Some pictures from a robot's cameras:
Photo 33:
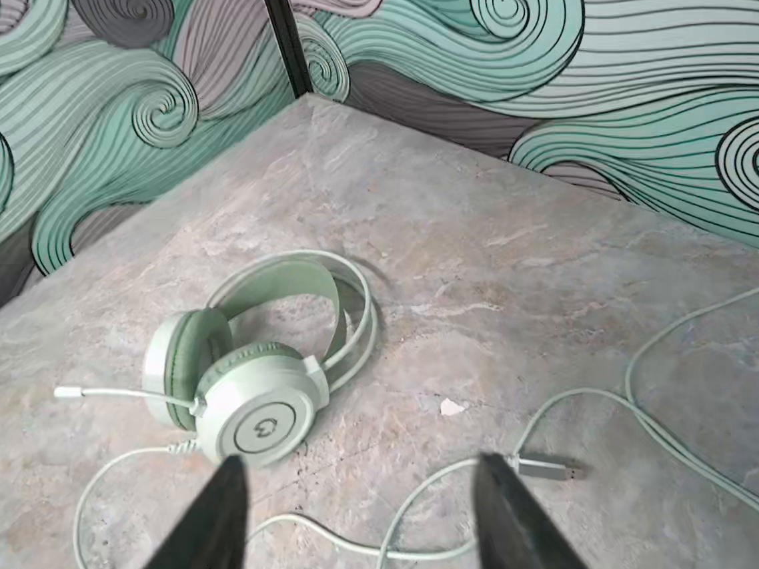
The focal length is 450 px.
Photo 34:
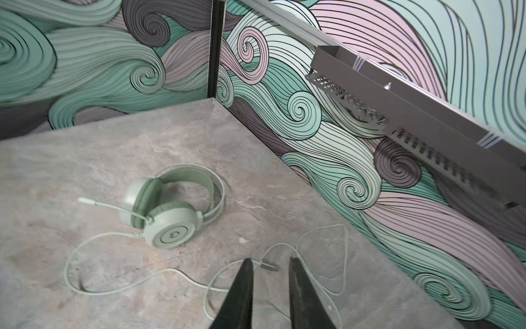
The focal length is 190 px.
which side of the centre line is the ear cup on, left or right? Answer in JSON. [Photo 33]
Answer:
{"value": "left"}
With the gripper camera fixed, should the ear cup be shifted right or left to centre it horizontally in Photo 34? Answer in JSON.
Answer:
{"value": "right"}
